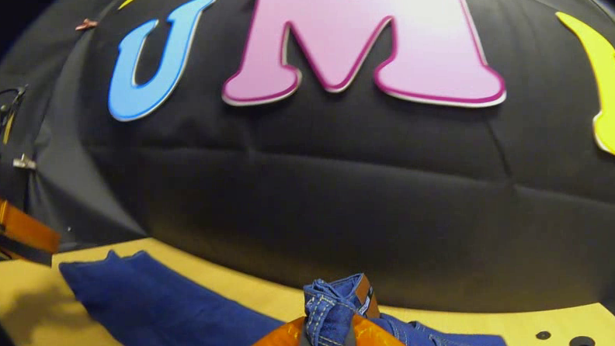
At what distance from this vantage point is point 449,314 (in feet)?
0.94

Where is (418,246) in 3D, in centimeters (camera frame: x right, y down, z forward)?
(14.7, 10.8, 29.5)

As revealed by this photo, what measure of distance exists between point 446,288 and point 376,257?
12.7 cm

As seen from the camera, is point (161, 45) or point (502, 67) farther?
point (161, 45)

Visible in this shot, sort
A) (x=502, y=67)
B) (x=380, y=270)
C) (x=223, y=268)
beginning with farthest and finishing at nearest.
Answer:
(x=223, y=268) → (x=380, y=270) → (x=502, y=67)

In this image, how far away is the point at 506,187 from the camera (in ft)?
0.78

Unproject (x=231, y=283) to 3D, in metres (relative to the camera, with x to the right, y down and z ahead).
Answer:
(-0.148, 0.230, 0.411)

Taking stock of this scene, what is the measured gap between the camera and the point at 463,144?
252mm

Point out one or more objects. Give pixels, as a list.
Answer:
- jeans (161,312)
- waist (335,304)

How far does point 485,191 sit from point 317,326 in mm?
269

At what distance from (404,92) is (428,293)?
323mm

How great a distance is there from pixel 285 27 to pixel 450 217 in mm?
374

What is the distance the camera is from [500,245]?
0.814 ft

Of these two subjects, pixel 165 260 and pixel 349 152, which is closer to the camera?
pixel 349 152

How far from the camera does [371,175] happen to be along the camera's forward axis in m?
0.30

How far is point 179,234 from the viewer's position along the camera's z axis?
0.49m

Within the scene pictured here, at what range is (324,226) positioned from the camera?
341 millimetres

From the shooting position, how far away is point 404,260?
306mm
